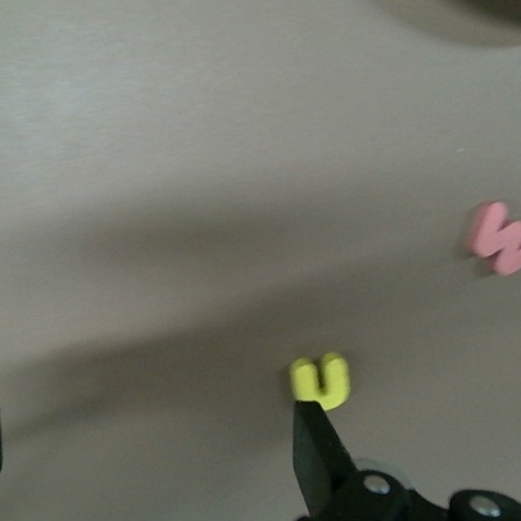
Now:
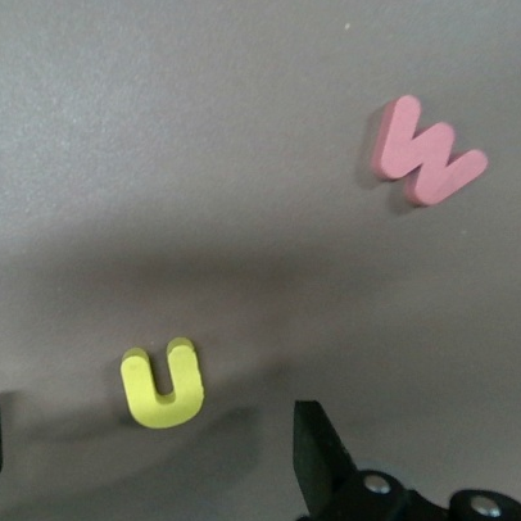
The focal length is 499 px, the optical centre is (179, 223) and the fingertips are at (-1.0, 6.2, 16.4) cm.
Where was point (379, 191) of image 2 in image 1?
[469, 262]
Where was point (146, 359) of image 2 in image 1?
[312, 366]
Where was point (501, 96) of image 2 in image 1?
out of view
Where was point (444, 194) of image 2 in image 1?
[515, 268]
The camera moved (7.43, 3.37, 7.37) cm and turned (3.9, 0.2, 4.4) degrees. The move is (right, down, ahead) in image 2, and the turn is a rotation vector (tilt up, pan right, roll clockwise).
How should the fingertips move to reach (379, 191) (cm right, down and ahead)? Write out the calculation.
Same point in image 1: (469, 262)
Lens distortion: small
Without the rotation = (469, 262) rotated by (-3.9, -0.2, -4.4) degrees = (472, 274)
Disparity in x = 472 - 379 = 93 px
Pixels from centre = 472 - 179 = 293 px
Depth = (focal length * move right - pixels from centre * move ahead) / disparity = (499 * 7.43 - 293 * 7.37) / 93 = (3707.57 - 2159.41) / 93 = 1548.16 / 93 = 16.6 cm
Right of the camera = (x - centre x) * depth / focal length = (379 - 179) * 16.6 / 499 = 6.7 cm
Down from the camera = (y - centre y) * depth / focal length = (191 - 223) * 16.6 / 499 = -1.1 cm
Offset = (right, down, depth) - fingertips = (6.7, -1.1, 16.6) - (-1.0, 6.2, 16.4) = (7.7, -7.3, 0.2) cm
Would the fingertips close on that exact spot? no
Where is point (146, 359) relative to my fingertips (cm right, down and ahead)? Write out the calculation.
Same point in image 1: (312, 366)
Lens distortion: small
Without the rotation = (312, 366) rotated by (-3.9, -0.2, -4.4) degrees = (325, 392)
Disparity in x = 325 - 146 = 179 px
Pixels from centre = 325 - 179 = 146 px
Depth = (focal length * move right - pixels from centre * move ahead) / disparity = (499 * 7.43 - 146 * 7.37) / 179 = (3707.57 - 1076.02) / 179 = 2631.55 / 179 = 14.7 cm
Right of the camera = (x - centre x) * depth / focal length = (146 - 179) * 14.7 / 499 = -1.0 cm
Down from the camera = (y - centre y) * depth / focal length = (359 - 223) * 14.7 / 499 = 4.0 cm
Offset = (right, down, depth) - fingertips = (-1.0, 4.0, 14.7) - (-1.0, 6.2, 16.4) = (0.0, -2.2, -1.7) cm
Would the fingertips close on that exact spot? no
